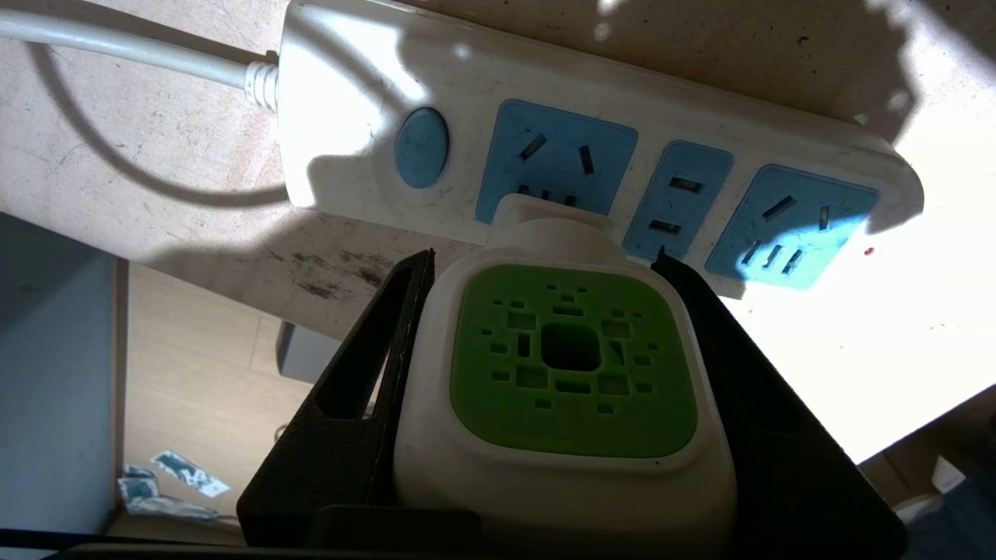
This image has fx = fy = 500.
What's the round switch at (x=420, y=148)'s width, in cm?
The width of the round switch at (x=420, y=148) is 1.4 cm.

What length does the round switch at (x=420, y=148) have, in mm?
The span of the round switch at (x=420, y=148) along its longest direction is 21 mm.

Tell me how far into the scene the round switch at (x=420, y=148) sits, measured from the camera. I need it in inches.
From the lens, the round switch at (x=420, y=148) is about 5.0 in away.

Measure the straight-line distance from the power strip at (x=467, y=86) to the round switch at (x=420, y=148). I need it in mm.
Taking depth into account, the power strip at (x=467, y=86) and the round switch at (x=420, y=148) are 19 mm apart.

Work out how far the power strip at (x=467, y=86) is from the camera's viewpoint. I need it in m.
The z-distance from the camera to the power strip at (x=467, y=86) is 0.119 m.

